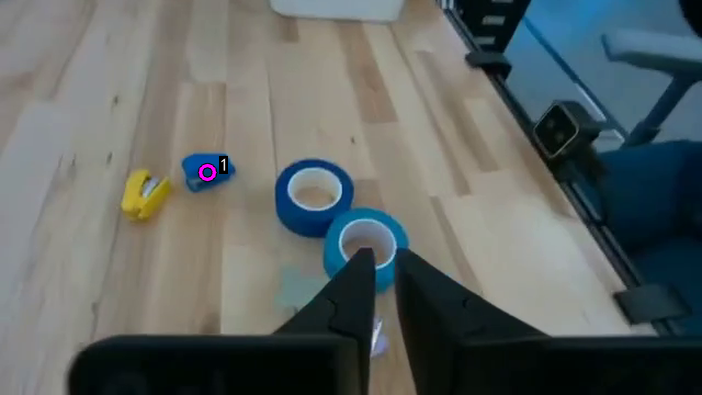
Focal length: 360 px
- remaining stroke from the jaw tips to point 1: 17.8 cm.
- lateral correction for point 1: 12.8 cm to the left.
